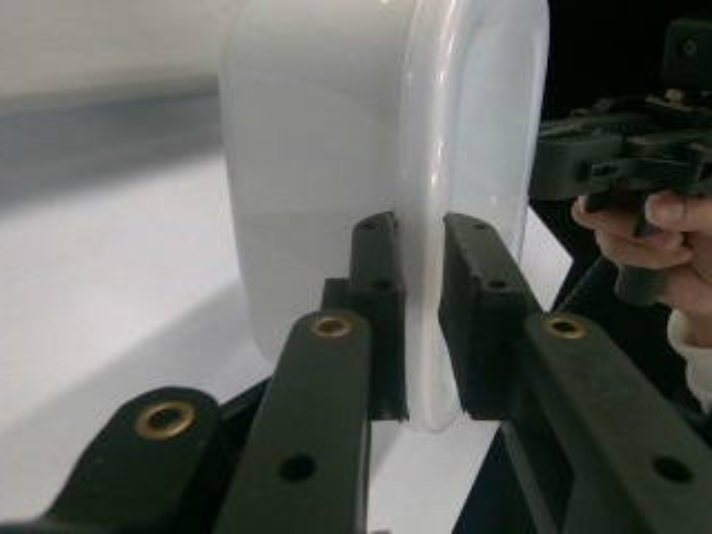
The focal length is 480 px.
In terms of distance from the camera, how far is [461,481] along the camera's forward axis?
0.28m

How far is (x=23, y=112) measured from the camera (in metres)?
0.23

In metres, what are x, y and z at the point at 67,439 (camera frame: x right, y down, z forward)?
(-0.103, 0.062, 0.179)

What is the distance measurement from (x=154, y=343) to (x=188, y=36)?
197 mm

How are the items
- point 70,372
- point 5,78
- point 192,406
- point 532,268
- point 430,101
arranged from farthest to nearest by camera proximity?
point 532,268 > point 5,78 > point 70,372 > point 430,101 > point 192,406

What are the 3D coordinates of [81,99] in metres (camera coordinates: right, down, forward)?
(-0.135, -0.083, 0.246)

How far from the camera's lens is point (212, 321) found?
235 mm

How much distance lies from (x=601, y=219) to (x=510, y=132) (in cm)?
11.0

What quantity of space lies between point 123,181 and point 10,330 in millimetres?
89

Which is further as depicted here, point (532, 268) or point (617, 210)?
point (532, 268)

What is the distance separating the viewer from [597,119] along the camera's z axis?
224 millimetres

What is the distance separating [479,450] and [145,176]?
0.821 ft

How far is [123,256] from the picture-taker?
0.739ft

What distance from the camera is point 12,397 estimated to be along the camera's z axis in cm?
17.6

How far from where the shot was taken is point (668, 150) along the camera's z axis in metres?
0.19

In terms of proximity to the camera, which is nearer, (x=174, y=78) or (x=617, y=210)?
(x=617, y=210)

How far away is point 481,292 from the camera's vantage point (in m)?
0.08

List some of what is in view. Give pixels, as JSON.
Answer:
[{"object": "box", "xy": [361, 134]}]
